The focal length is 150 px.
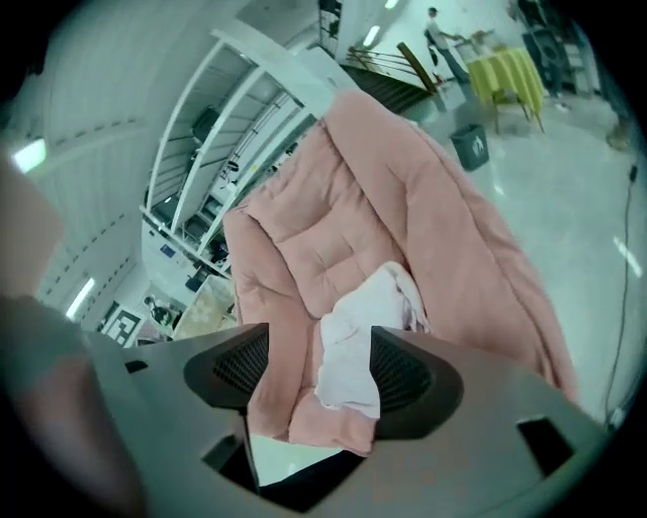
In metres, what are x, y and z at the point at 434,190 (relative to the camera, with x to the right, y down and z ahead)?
(0.162, -0.092, 0.180)

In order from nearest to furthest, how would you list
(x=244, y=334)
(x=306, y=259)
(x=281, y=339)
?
(x=244, y=334) → (x=281, y=339) → (x=306, y=259)

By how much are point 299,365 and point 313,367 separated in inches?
1.53

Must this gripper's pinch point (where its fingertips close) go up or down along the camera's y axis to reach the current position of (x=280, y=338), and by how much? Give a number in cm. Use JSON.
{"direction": "down", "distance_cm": 17.7}

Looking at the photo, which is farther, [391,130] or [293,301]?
[293,301]

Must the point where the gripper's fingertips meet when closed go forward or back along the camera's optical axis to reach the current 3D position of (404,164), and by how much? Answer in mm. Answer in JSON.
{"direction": "forward", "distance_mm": 103}

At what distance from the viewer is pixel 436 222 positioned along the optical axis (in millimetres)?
186

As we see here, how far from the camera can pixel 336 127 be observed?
1.011ft

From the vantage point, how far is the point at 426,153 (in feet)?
0.584

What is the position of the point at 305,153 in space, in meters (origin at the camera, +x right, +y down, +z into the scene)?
(-0.041, -0.271, 0.362)

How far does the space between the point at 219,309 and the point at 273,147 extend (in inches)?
50.63

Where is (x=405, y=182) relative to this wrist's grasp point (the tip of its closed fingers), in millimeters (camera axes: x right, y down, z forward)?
(150, -175, 117)

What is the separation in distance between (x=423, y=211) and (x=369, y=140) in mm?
175

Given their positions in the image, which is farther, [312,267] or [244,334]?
[312,267]

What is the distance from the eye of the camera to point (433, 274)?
7.83 inches

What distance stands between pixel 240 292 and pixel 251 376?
43.5 cm

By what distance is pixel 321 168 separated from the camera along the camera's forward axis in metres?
0.363

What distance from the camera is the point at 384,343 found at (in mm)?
68

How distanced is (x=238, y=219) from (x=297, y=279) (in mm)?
303

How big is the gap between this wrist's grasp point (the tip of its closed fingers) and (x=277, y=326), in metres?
0.350

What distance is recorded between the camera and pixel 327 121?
322mm

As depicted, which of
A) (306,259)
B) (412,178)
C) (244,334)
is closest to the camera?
(244,334)

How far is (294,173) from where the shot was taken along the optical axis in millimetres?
388

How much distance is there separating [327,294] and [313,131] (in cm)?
47.2

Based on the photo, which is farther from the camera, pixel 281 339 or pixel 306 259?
pixel 306 259

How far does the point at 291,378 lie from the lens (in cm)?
32.3

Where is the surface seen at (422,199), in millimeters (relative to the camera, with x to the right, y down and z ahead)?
(156, -85, 203)
